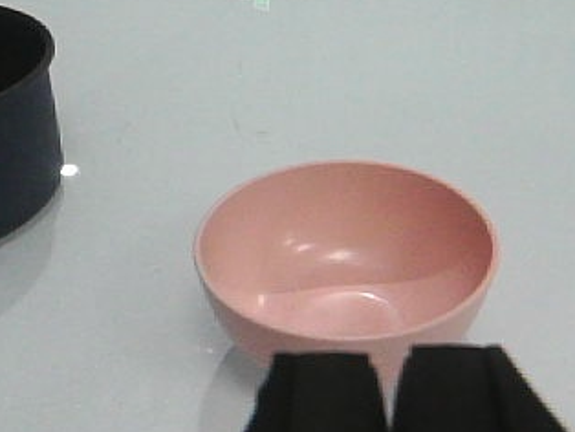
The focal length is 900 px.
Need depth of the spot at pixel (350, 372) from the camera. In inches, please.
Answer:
4.3in
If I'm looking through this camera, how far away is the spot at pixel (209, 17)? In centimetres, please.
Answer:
77.2cm
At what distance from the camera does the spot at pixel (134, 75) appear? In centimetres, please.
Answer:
67.6cm
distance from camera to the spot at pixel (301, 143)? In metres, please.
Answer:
0.590m
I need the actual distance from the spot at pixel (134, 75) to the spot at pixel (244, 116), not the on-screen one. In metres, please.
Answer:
0.105m
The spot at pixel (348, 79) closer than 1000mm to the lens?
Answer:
yep
